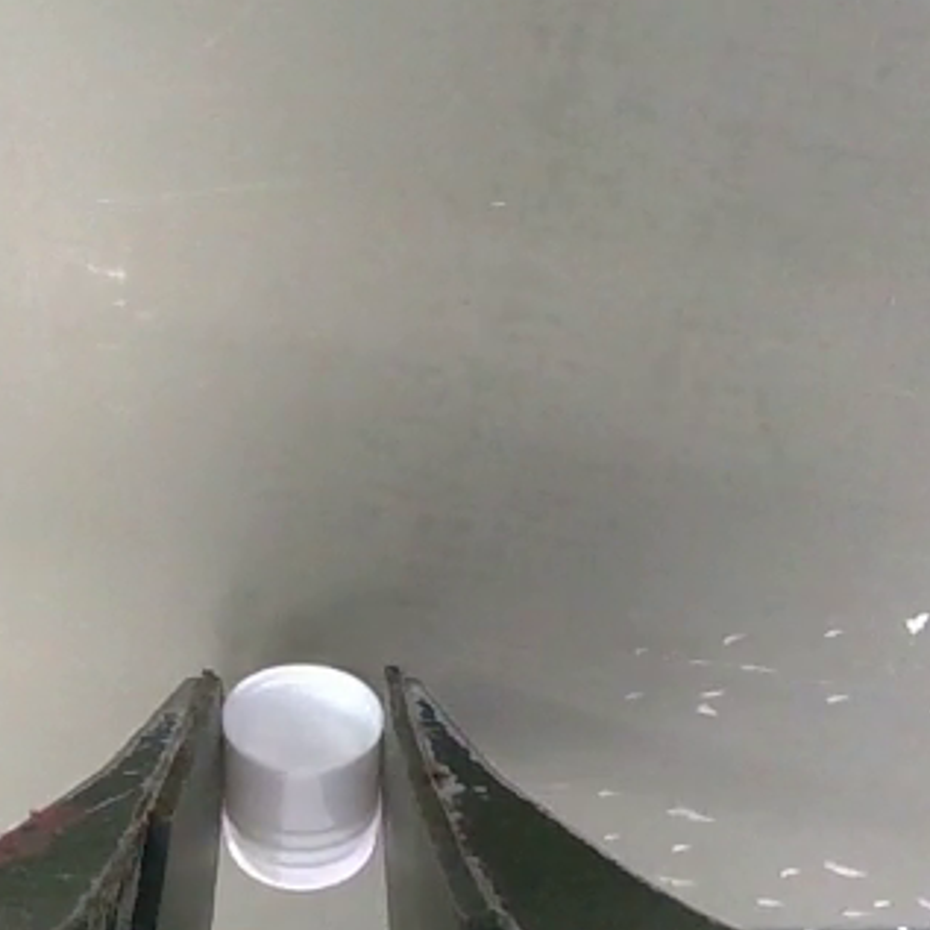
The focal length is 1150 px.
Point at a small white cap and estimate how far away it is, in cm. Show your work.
Position in the image: (303, 729)
Edges: (303, 667), (303, 890)
Apparent size = 890 - 667 = 223 px
Actual size: about 2.8 cm
Distance = focal length * actual size / apparent size = 1150 * 2.8 / 223 = 14.4 cm
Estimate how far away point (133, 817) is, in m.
0.10
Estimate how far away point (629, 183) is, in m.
0.13
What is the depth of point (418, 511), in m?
0.15
